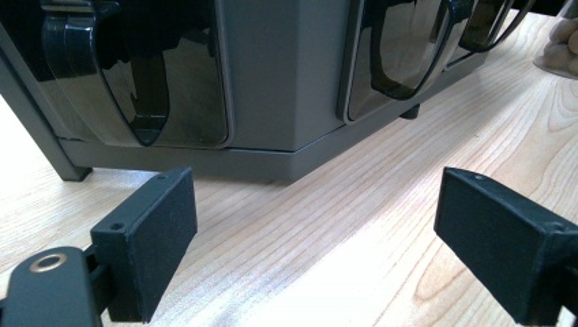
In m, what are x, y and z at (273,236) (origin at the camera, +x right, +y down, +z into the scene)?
(-0.008, 0.036, 0.146)

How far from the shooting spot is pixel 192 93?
123 mm

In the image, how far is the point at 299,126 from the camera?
0.445 ft

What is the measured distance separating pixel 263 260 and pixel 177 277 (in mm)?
38

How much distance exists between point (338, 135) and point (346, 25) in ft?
0.19

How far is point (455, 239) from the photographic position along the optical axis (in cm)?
8.4

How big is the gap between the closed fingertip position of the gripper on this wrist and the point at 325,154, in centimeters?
5.4

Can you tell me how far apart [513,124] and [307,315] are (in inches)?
8.55

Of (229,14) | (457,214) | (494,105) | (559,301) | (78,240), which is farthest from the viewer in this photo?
(494,105)

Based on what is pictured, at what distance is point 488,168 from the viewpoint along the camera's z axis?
18.6 centimetres

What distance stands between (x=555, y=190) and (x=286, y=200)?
0.16 m

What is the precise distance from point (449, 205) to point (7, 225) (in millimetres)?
202

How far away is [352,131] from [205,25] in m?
0.10

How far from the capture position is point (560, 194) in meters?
0.17

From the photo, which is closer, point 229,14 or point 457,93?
point 229,14

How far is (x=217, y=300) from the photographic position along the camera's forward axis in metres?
0.12

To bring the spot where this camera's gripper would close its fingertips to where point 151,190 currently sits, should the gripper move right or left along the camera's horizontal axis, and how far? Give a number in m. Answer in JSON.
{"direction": "left", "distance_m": 0.044}

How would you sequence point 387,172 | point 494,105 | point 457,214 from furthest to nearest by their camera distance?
point 494,105
point 387,172
point 457,214

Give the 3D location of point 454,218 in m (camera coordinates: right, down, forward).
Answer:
(0.047, 0.016, 0.083)

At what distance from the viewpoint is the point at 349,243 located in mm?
143

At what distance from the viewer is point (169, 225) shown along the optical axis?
75mm

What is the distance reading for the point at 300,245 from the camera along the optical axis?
0.466 feet

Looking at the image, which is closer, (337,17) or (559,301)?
(559,301)

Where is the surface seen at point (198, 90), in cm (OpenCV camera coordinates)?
(-3.8, -3.0, 12.3)

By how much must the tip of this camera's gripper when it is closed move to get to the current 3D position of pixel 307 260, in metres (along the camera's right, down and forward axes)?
(-0.001, 0.037, 0.022)

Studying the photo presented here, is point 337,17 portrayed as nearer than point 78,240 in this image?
Yes

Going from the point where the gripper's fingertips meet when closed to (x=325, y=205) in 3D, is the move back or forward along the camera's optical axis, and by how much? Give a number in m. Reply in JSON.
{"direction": "forward", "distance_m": 0.049}
